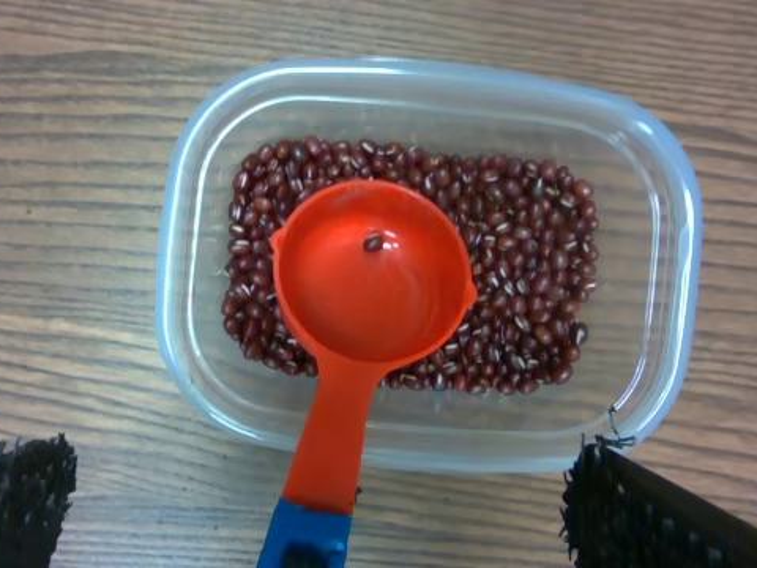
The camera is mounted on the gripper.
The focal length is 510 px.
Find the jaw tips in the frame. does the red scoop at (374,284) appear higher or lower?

higher

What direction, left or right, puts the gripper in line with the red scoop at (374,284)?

right

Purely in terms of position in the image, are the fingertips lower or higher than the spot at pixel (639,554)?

higher

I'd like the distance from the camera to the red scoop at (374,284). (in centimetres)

17.9

